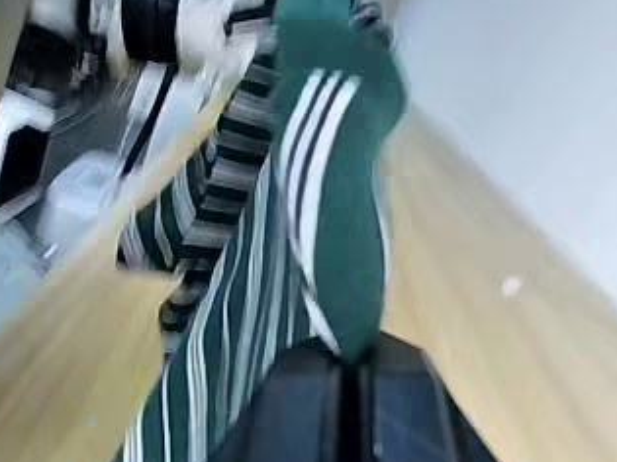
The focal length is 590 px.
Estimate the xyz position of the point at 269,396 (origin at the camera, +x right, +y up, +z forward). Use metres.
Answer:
(-0.005, -0.020, 0.069)

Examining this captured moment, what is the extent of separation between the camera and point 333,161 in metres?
0.10

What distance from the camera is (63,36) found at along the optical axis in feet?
1.61

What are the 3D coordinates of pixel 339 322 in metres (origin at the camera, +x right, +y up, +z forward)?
(0.005, -0.013, 0.085)

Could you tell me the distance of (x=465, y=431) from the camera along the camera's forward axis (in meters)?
0.07

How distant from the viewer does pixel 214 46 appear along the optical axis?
0.49 meters

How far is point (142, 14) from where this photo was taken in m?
0.50

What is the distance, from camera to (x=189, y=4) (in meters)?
0.49

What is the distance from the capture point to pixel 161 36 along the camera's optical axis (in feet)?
1.66

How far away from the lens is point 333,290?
0.287ft

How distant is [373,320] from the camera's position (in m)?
0.09
